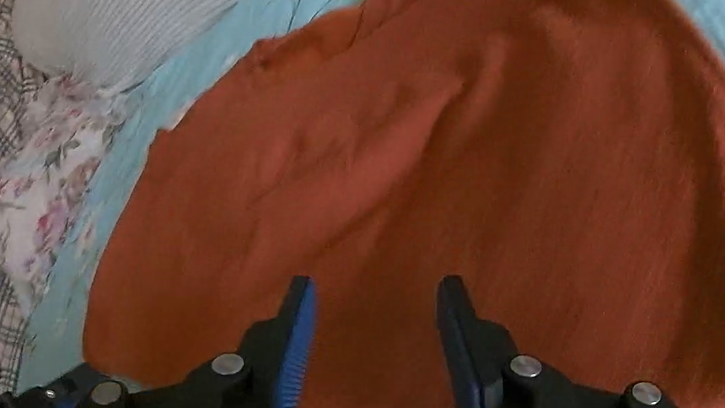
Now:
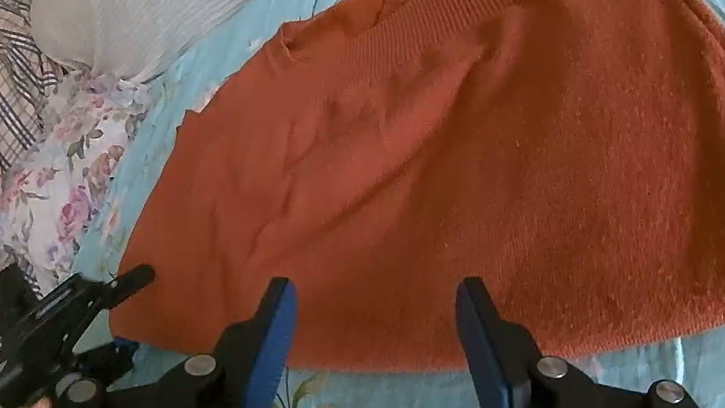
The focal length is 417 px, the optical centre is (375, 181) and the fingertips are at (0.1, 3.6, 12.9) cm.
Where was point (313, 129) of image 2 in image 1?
[281, 160]
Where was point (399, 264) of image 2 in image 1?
[362, 322]
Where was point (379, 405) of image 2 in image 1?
out of view
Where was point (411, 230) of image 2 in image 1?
[376, 285]
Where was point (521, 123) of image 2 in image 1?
[498, 175]
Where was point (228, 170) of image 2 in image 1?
[197, 193]
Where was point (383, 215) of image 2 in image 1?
[349, 265]
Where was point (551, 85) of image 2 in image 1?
[535, 129]
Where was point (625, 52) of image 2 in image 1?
[617, 99]
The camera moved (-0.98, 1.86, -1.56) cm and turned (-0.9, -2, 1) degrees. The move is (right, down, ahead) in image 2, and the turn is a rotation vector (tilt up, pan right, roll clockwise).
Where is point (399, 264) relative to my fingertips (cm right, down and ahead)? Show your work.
In image 1: (362, 322)
Lens distortion: small
Without the rotation = (362, 322) rotated by (0.9, 2, -1) degrees = (379, 315)
Parallax in y = 315 - 264 = 51 px
Pixels from centre = 315 - 181 = 134 px
Depth = (focal length * move down - pixels from centre * move ahead) / parallax = (417 * 1.86 - 134 * (-1.56)) / 51 = (775.62 - (-209.04)) / 51 = 984.66 / 51 = 19.3 cm
Right of the camera = (x - centre x) * depth / focal length = (399 - 375) * 19.3 / 417 = 1.1 cm
Down from the camera = (y - centre y) * depth / focal length = (264 - 181) * 19.3 / 417 = 3.8 cm
From the fingertips = (right, down, depth) - fingertips = (1.1, 3.8, 19.3) - (0.1, 3.6, 12.9) = (1.0, 0.2, 6.4) cm
Is that point where the fingertips would close? no
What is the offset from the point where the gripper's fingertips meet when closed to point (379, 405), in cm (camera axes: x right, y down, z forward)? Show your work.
In image 1: out of view, so can't triangulate
Estimated depth ~ 15.9 cm
Right of the camera ~ 0.2 cm
Down from the camera ~ 9.5 cm
From the fingertips = (right, down, depth) - fingertips = (0.2, 9.5, 15.9) - (0.1, 3.6, 12.9) = (0.1, 5.9, 3.0) cm
Is that point where the fingertips would close? no
